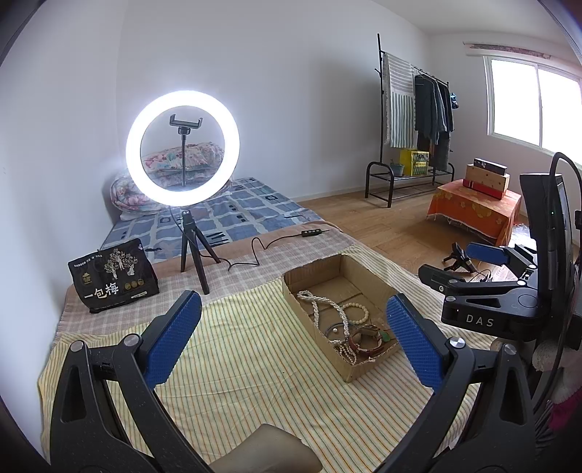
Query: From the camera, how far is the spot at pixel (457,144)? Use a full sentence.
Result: As far as I can tell, the spot at pixel (457,144) is 2.35 metres from the camera.
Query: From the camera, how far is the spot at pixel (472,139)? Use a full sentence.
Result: As far as I can tell, the spot at pixel (472,139) is 2.15 metres from the camera.
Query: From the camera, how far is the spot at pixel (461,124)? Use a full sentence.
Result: As far as I can tell, the spot at pixel (461,124) is 2.21 metres from the camera.
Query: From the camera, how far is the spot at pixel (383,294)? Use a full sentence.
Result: As far as I can tell, the spot at pixel (383,294) is 0.42 metres from the camera.
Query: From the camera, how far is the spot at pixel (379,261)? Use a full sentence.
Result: As far as I can tell, the spot at pixel (379,261) is 0.58 metres from the camera.
